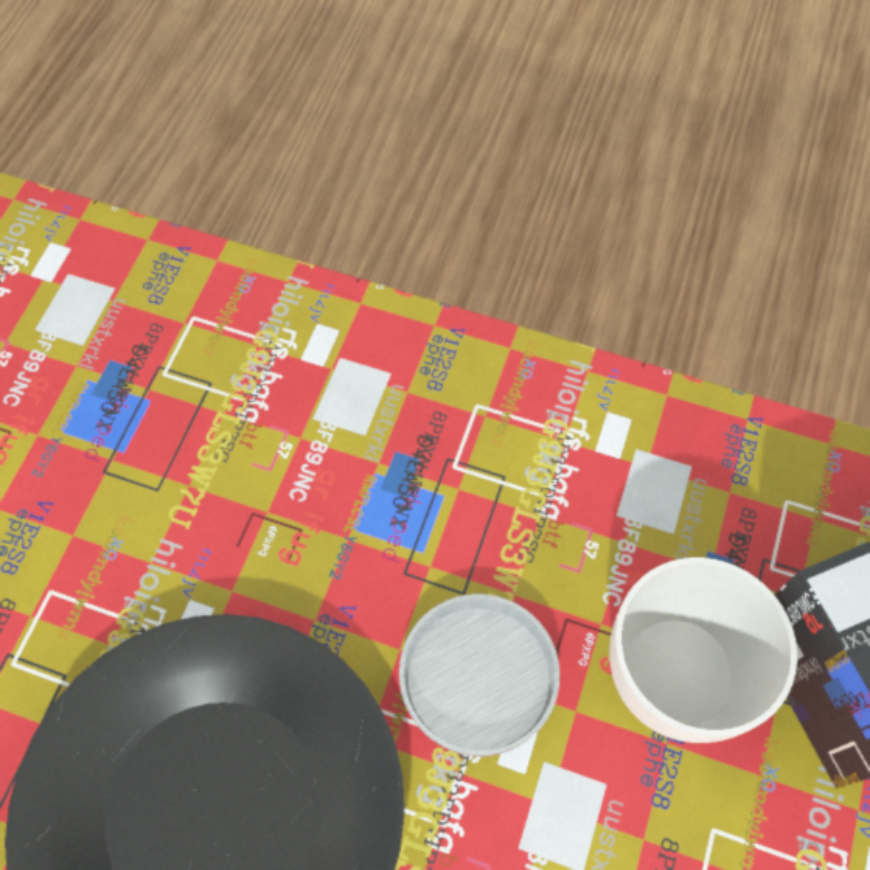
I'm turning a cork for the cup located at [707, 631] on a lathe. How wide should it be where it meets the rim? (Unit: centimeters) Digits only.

6.7

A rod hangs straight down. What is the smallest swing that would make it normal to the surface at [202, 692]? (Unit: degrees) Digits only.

26

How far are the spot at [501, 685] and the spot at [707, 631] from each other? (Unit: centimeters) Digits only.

9.7

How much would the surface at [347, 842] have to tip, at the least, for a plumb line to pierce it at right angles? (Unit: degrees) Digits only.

26

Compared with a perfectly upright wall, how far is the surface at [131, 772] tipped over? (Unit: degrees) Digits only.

90

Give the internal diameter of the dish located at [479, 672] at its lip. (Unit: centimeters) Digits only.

6.6

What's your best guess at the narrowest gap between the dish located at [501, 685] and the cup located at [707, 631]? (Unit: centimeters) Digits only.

2.3

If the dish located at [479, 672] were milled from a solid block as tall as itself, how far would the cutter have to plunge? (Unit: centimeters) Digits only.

1.1

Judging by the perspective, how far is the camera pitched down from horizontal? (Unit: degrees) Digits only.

65

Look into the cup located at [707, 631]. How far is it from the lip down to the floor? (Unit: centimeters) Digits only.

5.3

